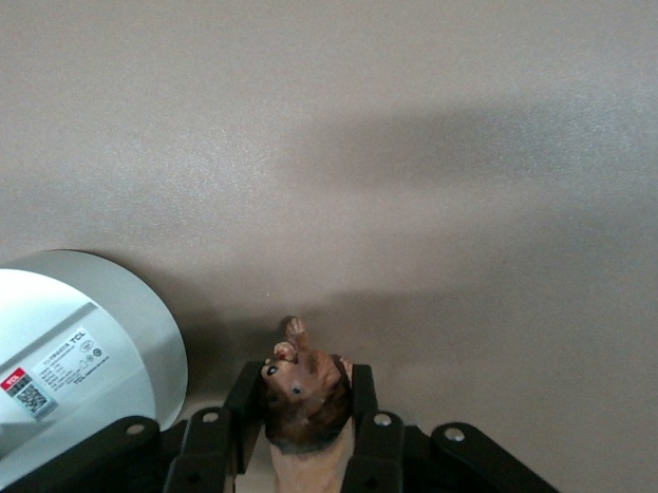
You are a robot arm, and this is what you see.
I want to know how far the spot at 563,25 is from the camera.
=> 17.0 cm
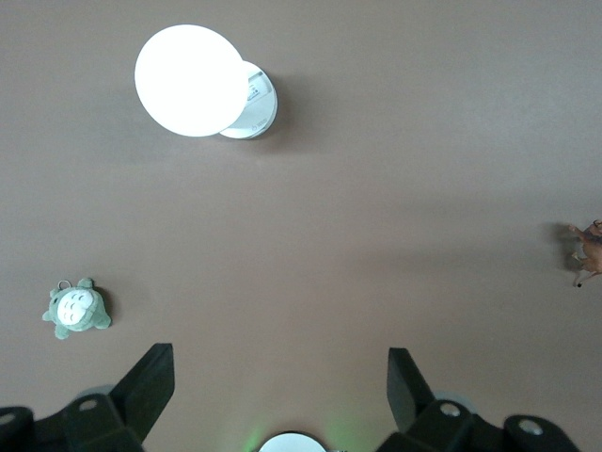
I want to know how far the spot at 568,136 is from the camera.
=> 58.8 cm
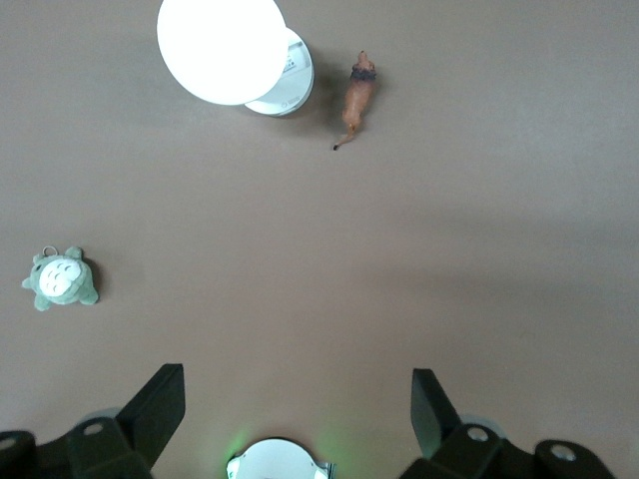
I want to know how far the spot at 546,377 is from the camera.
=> 65.6 cm
